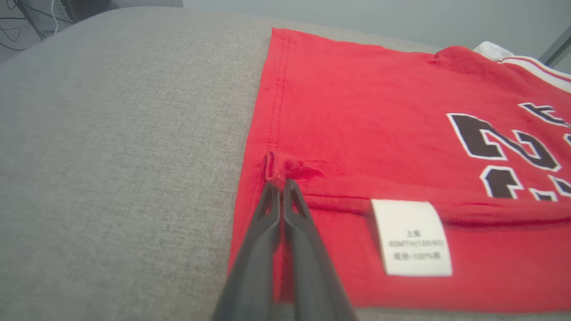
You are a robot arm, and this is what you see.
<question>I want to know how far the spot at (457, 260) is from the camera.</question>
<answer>93mm.</answer>
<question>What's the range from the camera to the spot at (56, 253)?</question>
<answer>89mm.</answer>
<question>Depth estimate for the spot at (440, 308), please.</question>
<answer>85mm.</answer>
